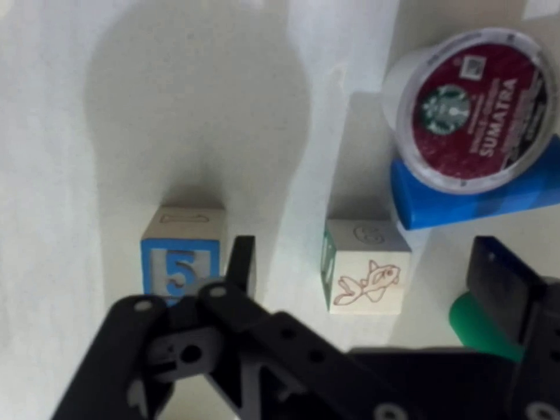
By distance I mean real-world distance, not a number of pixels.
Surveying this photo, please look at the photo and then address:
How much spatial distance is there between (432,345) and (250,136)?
14.2 centimetres

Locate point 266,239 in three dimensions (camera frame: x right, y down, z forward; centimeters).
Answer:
(-0.6, 1.3, 19.1)

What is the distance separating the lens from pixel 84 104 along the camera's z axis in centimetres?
16.6

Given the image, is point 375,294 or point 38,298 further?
point 38,298

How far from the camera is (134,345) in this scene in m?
0.095

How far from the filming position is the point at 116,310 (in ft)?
0.350

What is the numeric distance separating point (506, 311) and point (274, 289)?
9.9 cm

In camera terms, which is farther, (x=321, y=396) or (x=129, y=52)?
(x=129, y=52)

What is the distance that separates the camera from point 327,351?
0.087 meters

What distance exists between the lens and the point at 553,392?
73 mm

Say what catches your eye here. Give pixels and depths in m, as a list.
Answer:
- dark-red-topped coffee pod (482, 111): 0.127 m
- blue cylinder (523, 186): 0.152 m
- green cylinder (479, 326): 0.189 m
- fish drawing (368, 279): 0.168 m

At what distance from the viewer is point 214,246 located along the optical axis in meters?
0.158

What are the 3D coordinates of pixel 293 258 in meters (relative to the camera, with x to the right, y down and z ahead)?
(0.006, 0.022, 0.196)

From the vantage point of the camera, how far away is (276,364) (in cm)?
8.4

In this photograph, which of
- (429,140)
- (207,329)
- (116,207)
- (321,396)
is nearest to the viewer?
(321,396)

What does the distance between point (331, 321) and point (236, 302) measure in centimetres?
10.8

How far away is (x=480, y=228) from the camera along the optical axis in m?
0.193

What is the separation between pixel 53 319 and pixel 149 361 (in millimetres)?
131
